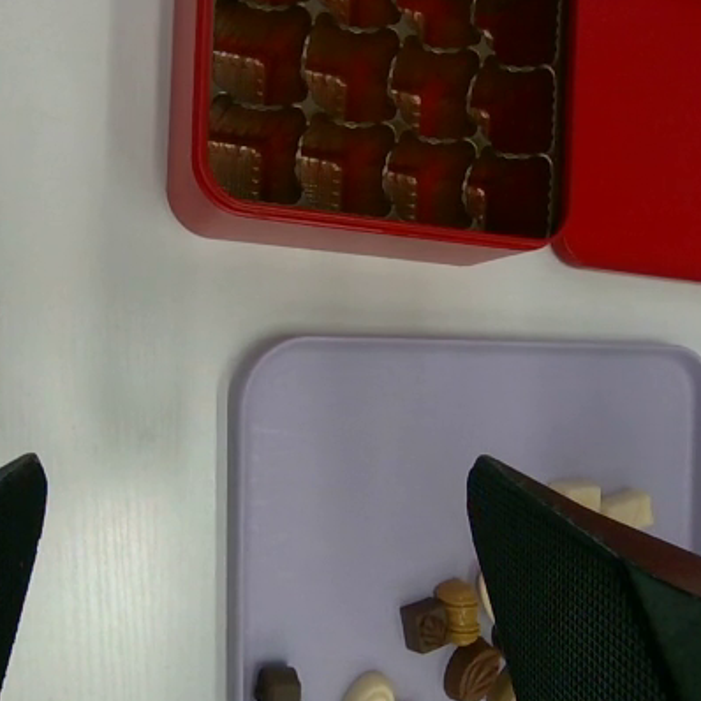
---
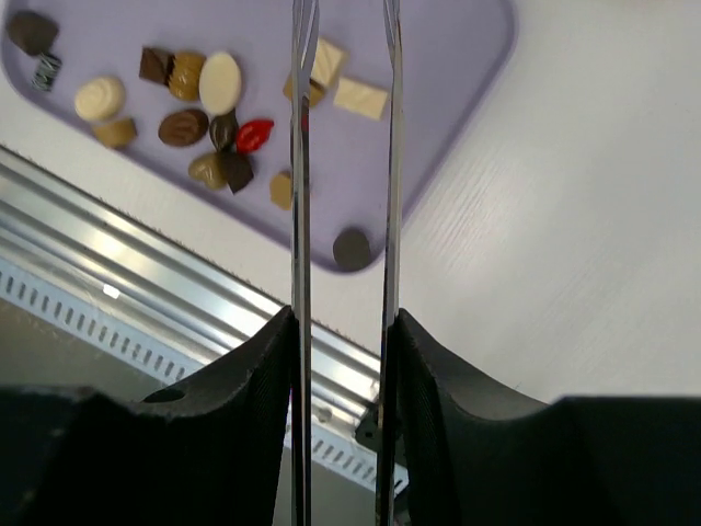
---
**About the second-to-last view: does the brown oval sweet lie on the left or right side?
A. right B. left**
A. right

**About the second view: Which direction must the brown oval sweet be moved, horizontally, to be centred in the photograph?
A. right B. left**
A. right

